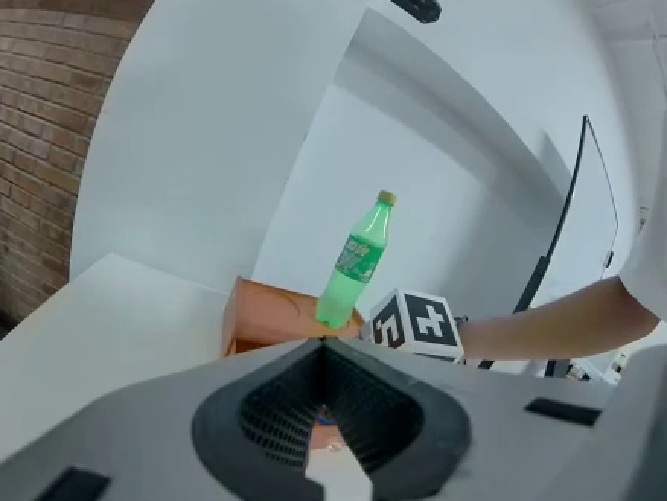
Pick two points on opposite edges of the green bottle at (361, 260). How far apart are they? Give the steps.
Physical size ≈ 5.9 cm
Endpoints: (341, 251), (376, 267)
Apparent size = √((376 − 341)² + (267 − 251)²) = 38 px
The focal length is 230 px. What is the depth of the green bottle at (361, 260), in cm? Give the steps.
Depth = focal length × physical size / apparent size = 230 × 5.9 / 38 = 35.7 cm
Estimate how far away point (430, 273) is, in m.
0.829
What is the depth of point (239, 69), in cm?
36.2
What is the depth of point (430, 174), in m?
0.717
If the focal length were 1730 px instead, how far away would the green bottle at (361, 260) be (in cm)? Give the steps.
Depth = focal length × physical size / apparent size = 1730 × 5.9 / 38 = 268.6 cm
